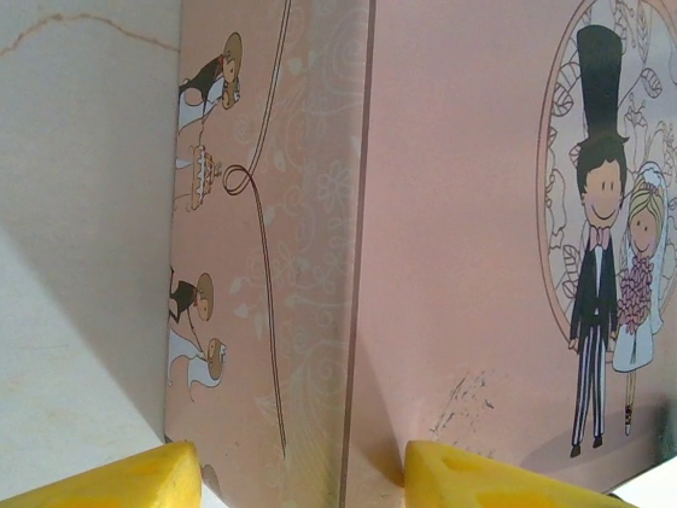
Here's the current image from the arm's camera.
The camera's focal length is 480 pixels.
Quick one: gripper-relative move to the pink box located at (385, 162), all three components? Round it. Reply in plain English.
The three-part move needed to put the fingertips on the pink box located at (385, 162) is 2 centimeters right, 6 centimeters up and 2 centimeters forward.
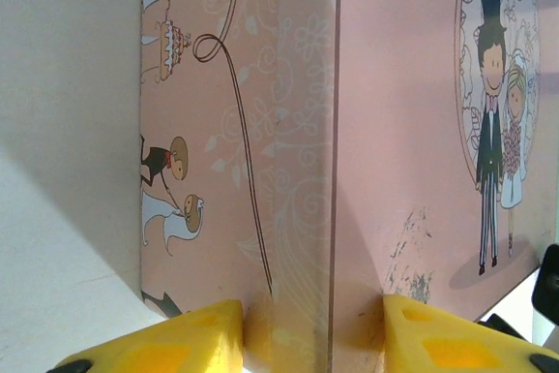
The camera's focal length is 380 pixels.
Quick one: gripper-relative move to the pink box located at (326, 65), all three components? Round it. Reply in plain English.
The three-part move needed to put the fingertips on the pink box located at (326, 65) is 0 centimeters right, 6 centimeters up and 1 centimeter forward.
